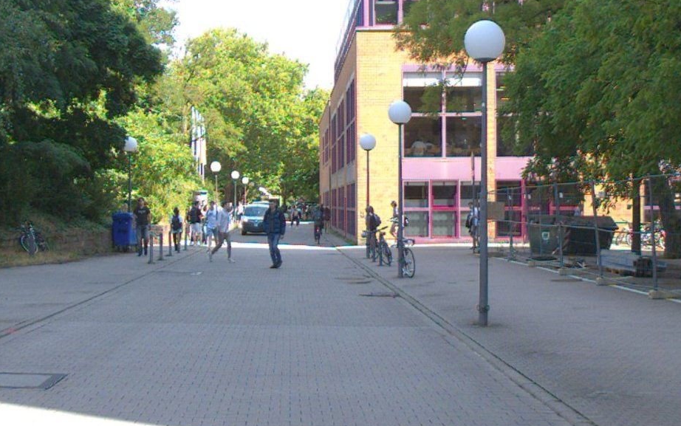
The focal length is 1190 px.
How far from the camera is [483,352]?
1330cm

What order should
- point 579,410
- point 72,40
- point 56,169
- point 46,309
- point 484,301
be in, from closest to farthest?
point 579,410 → point 46,309 → point 484,301 → point 72,40 → point 56,169

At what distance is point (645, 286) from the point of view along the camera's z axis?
22184 millimetres

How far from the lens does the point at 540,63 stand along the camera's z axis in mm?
29181

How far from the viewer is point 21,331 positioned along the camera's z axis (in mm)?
14500

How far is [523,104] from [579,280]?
7787 millimetres

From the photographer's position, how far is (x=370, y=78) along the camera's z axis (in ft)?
174

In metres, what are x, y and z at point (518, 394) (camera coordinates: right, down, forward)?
(1.50, 1.45, 10.05)

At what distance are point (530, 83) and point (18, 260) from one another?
45.2 ft

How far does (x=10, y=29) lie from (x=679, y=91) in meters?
14.9

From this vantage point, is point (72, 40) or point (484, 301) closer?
point (484, 301)

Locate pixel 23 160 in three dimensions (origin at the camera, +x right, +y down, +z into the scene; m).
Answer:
(-9.83, -1.55, 36.79)

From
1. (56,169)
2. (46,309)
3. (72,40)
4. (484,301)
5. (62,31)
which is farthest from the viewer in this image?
(56,169)

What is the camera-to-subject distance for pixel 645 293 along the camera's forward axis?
20566mm

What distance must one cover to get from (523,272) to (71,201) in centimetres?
1789

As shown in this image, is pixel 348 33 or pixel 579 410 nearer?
pixel 579 410

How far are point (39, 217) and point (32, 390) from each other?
2879 cm

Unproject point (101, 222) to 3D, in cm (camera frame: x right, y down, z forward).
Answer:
(-842, 33, 4183)

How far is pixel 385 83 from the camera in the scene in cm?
5304

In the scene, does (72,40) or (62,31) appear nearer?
(62,31)

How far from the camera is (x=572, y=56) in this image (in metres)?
26.0

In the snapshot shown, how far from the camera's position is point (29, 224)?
35.8m

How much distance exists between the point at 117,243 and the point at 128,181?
33.8 ft
